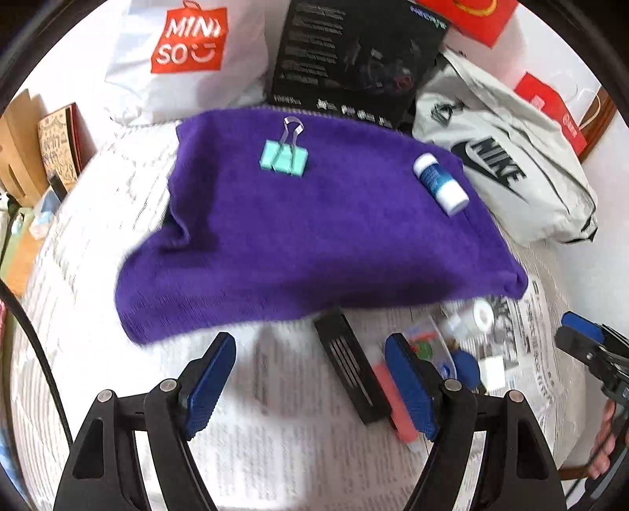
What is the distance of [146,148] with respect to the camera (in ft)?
0.686

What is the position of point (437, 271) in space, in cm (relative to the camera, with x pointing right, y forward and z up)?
(11.9, 20.4, 0.2)

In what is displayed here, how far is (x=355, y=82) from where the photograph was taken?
0.258 meters

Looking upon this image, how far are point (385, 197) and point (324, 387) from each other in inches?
7.51

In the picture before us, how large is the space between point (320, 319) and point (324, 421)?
67 mm

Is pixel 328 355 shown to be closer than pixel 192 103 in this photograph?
Yes

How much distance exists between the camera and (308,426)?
0.127 meters

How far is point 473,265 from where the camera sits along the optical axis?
0.223 metres

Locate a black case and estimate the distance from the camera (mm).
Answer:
(348, 370), 139 mm

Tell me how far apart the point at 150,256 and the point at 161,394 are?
0.083m

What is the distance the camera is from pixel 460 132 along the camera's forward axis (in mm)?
264

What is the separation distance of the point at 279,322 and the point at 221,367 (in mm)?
65

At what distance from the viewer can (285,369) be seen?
0.143m

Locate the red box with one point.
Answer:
(477, 17)

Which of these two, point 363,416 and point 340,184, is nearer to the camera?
point 363,416

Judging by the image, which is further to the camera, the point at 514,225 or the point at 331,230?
the point at 514,225

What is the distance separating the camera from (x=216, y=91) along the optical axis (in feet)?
0.709

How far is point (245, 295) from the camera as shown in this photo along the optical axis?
0.130m

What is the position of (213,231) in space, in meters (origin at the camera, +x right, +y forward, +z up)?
(-0.073, 0.170, 0.031)

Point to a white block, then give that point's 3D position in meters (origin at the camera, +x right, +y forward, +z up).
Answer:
(493, 373), at (0.152, 0.145, -0.084)
